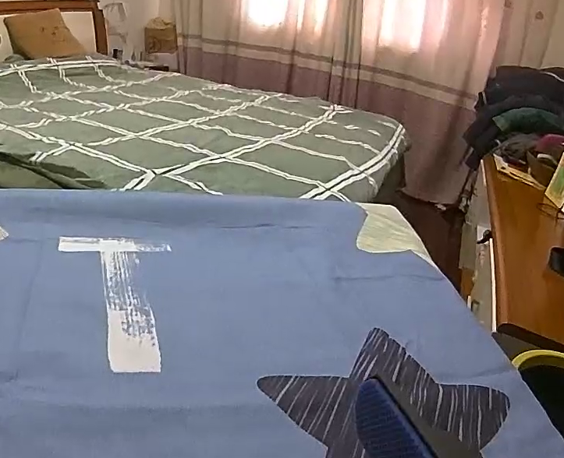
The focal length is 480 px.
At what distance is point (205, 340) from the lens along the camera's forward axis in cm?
37.8

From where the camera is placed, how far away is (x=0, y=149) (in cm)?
123.6

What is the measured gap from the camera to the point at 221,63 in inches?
135.48

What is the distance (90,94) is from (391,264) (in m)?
1.919

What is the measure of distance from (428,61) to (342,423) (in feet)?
9.935

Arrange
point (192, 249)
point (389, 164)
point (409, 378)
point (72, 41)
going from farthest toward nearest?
1. point (72, 41)
2. point (389, 164)
3. point (192, 249)
4. point (409, 378)

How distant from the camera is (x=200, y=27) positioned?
11.190ft

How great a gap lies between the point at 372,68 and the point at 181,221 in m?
2.864

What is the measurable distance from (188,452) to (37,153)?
1175 millimetres

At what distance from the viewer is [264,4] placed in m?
3.198

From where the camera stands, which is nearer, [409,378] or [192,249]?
[409,378]

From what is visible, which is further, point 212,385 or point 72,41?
point 72,41

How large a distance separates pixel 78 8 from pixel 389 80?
6.929 ft

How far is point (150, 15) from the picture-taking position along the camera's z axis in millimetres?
3490

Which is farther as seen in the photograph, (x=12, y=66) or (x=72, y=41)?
(x=72, y=41)

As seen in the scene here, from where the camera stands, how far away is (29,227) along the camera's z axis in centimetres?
47.4

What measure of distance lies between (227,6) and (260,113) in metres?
1.655

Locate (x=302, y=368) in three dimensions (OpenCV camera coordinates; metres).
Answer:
(0.019, 0.109, 0.370)

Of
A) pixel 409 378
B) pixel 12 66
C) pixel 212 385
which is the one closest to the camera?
pixel 212 385

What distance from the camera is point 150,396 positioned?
1.011ft

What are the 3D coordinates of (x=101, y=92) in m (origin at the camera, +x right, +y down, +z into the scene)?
(-0.832, -0.667, 2.115)

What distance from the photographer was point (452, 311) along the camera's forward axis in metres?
0.494

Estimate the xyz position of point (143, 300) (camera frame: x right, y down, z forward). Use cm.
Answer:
(-12.1, 6.3, 40.9)
